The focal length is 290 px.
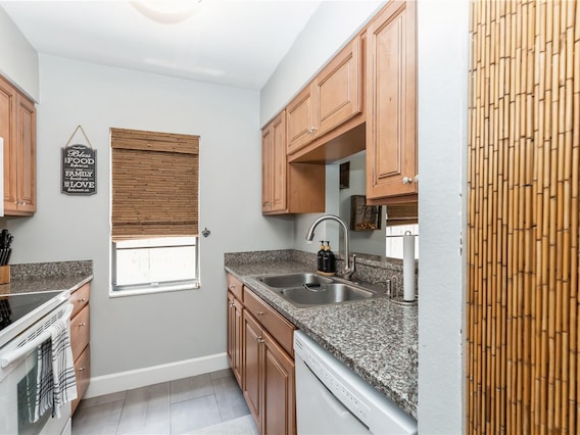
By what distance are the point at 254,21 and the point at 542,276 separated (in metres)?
2.15

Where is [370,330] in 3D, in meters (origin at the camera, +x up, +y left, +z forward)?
(-0.43, -0.31, 1.12)

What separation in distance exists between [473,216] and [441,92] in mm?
257

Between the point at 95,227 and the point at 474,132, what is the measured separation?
9.10 ft

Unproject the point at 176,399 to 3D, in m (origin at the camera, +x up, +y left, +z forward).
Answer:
(-1.43, 0.89, 2.31)

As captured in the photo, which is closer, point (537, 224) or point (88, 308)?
point (537, 224)

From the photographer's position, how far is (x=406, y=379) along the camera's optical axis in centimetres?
77

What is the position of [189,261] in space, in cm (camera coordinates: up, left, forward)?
(-43, 97, 285)

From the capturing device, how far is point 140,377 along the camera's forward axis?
250cm

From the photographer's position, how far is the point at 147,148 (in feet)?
8.44

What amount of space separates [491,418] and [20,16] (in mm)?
2999

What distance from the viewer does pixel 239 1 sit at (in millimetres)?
1773

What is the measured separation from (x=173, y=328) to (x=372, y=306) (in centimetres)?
199

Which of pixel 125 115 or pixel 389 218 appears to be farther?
pixel 125 115

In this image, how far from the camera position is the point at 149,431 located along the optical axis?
1965 millimetres

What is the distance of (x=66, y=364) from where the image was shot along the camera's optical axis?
166 centimetres

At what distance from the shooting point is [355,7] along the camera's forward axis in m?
1.44

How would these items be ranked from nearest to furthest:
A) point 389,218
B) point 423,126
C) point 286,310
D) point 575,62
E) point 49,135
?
point 575,62, point 423,126, point 286,310, point 389,218, point 49,135

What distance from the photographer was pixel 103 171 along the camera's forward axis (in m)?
2.48

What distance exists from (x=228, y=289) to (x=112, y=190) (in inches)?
51.9

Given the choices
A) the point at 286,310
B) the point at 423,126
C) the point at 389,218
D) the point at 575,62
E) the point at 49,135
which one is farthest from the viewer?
the point at 49,135

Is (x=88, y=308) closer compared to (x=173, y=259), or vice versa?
(x=88, y=308)

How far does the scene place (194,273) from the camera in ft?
9.34
